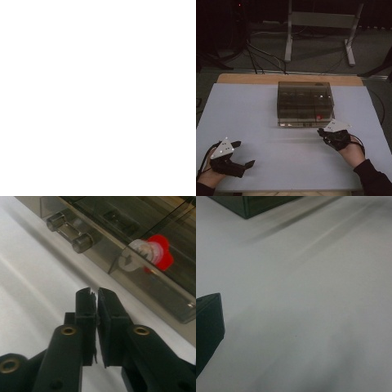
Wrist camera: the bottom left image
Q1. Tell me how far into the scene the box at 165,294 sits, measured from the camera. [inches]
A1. Roughly 4.2 in from the viewpoint.

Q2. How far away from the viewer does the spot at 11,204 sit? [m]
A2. I'd estimate 0.234 m.

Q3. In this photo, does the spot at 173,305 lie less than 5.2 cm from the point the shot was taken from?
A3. No

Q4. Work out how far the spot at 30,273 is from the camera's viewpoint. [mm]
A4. It's 185 mm away.

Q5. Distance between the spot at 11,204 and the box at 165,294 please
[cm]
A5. Looks like 24.0 cm.

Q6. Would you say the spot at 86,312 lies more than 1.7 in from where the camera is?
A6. Yes

